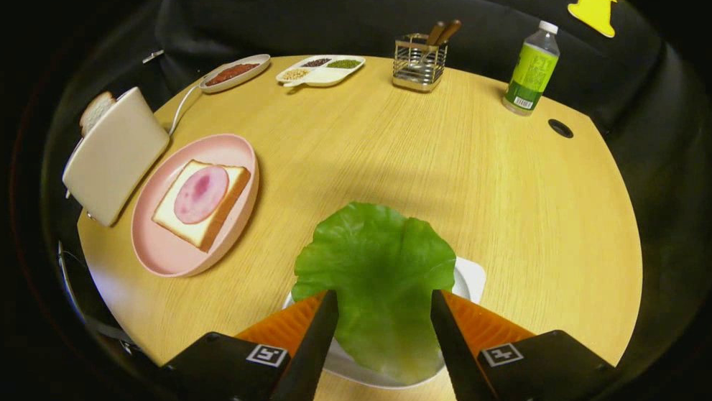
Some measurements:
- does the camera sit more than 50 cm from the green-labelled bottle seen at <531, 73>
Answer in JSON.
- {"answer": false}
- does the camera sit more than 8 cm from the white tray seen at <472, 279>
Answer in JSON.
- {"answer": true}
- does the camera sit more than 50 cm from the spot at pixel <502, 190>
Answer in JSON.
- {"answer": false}
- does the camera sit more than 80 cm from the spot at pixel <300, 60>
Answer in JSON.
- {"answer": false}
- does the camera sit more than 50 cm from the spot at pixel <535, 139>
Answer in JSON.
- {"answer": false}
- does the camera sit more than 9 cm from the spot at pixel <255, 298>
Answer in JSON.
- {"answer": true}
